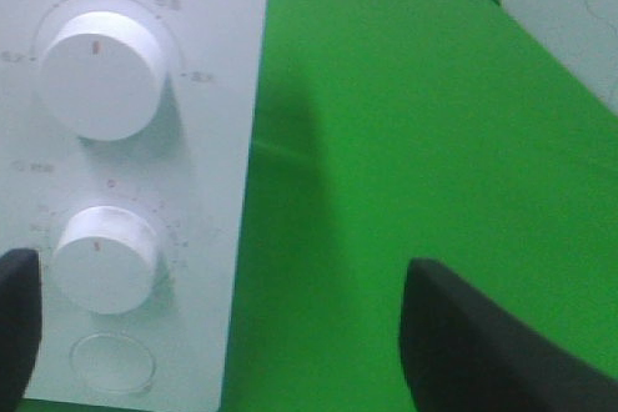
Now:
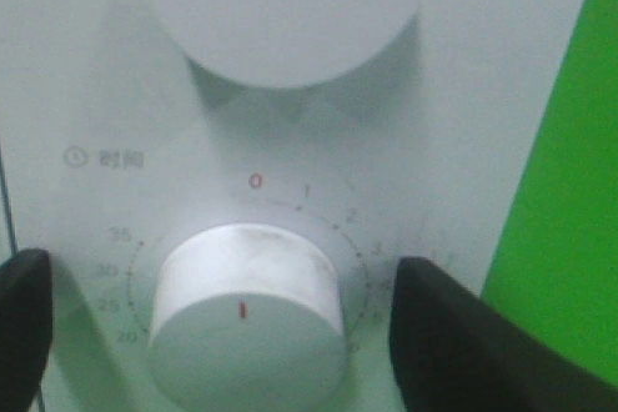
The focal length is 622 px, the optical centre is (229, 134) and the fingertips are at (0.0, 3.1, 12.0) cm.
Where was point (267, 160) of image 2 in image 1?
[116, 173]
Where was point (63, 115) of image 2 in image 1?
[12, 145]
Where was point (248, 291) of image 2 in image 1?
[99, 236]
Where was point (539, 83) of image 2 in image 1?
[242, 144]
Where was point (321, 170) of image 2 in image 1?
[144, 180]
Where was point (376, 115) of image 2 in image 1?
[166, 154]
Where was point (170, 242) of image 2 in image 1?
[69, 214]
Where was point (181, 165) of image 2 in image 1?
[73, 173]
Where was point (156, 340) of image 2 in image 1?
[54, 262]
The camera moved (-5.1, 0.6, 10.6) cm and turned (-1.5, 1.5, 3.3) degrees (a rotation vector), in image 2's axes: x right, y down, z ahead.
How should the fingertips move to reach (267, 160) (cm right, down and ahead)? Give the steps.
In image 1: (116, 173)
Lens distortion: small
Corrected for the turn = (116, 173) rotated by (1.5, -1.5, -3.3) degrees = (101, 164)
Disparity in x = 101 − 267 = -166 px
Pixels from centre = 101 − 229 = -128 px
Depth = (focal length × move right − pixels from centre × move ahead) ÷ disparity = (622 × (-5.1) − (-128) × 10.6) ÷ (-166) = (-3172.2 − (-1356.8)) ÷ (-166) = -1815.4 ÷ (-166) = 10.9 cm
Right of the camera = (x − centre x) × depth ÷ focal length = (267 − 229) × 10.9 ÷ 622 = 0.7 cm
Down from the camera = (y − centre y) × depth ÷ focal length = (160 − 134) × 10.9 ÷ 622 = 0.5 cm
From the fingertips = (right, down, depth) − fingertips = (0.7, 0.5, 10.9) − (0.0, 3.1, 12.0) = (0.7, -2.6, -1.1) cm
If I closed now, would that point be between the fingertips? no
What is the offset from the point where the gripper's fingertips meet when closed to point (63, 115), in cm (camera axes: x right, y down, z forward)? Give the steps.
In image 1: (12, 145)
Lens distortion: small
Corrected for the turn = (12, 145) rotated by (1.5, -1.5, -3.3) degrees = (-6, 142)
Disparity in x = -6 − 63 = -69 px
Pixels from centre = -6 − 229 = -235 px
Depth = (focal length × move right − pixels from centre × move ahead) ÷ disparity = (622 × (-5.1) − (-235) × 10.6) ÷ (-69) = (-3172.2 − (-2491)) ÷ (-69) = -681.2 ÷ (-69) = 9.9 cm
Right of the camera = (x − centre x) × depth ÷ focal length = (63 − 229) × 9.9 ÷ 622 = -2.6 cm
Down from the camera = (y − centre y) × depth ÷ focal length = (115 − 134) × 9.9 ÷ 622 = -0.3 cm
From the fingertips = (right, down, depth) − fingertips = (-2.6, -0.3, 9.9) − (0.0, 3.1, 12.0) = (-2.6, -3.4, -2.1) cm
If I closed now, would that point be between the fingertips? no
